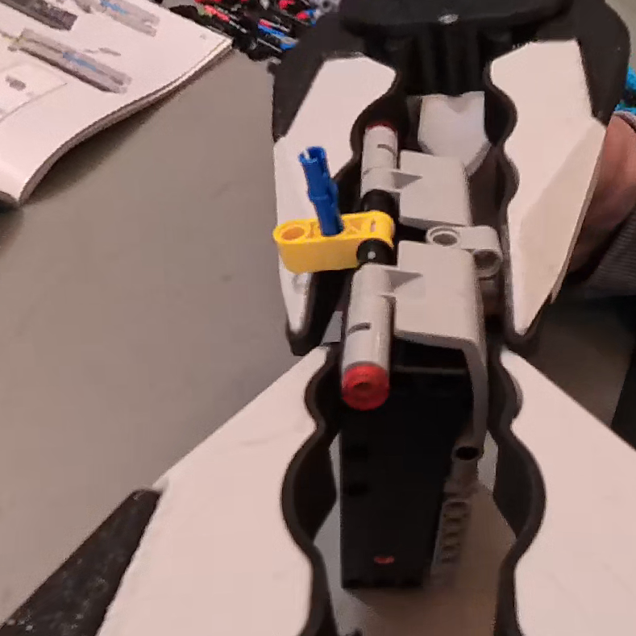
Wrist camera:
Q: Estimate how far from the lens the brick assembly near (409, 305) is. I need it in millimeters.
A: 116
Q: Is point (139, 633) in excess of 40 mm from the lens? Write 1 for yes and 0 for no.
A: 1
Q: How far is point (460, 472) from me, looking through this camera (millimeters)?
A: 135
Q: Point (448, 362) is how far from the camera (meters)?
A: 0.115
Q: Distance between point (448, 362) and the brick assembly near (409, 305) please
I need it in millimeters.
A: 12
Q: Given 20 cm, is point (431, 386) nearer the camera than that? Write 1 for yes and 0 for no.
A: 1
